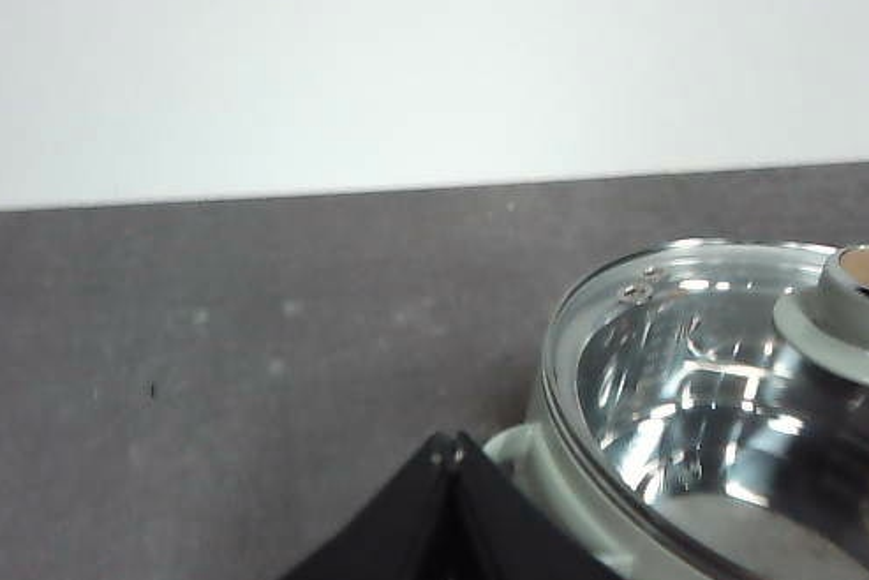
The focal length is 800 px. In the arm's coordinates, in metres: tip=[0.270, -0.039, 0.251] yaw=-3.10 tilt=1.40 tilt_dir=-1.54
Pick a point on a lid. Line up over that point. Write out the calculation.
Lid: at (753, 422)
Going straight down, the gripper lands: below the picture
Gap right in the picture: about 0.167 m
Gap up in the picture: about 0.223 m
Picture right, in the arm's axes = (cos(yaw), sin(yaw)) = (cos(-3.10), sin(-3.10)) = (-0.999, -0.042)
Picture up, in the arm's axes = (-sin(yaw), cos(yaw)) = (0.042, -0.999)
Move = gap right * picture right + gap up * picture up = 0.167 * (-0.999, -0.042) + 0.223 * (0.042, -0.999) = (-0.157, -0.230) m
Goal = tip + move = (0.270, -0.039) + (-0.157, -0.230) = (0.113, -0.269) m
Length of the move = sqrt((-0.157)^2 + (-0.230)^2) = 0.278 m
Lined up before moving (within 0.02 m)? 0.278 >= 0.02, so no
